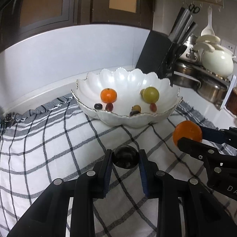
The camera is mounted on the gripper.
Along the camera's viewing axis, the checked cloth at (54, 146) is 20.9 cm out.
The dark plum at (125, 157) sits 10.8 cm from the camera.
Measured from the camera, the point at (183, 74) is 40.7 cm away.
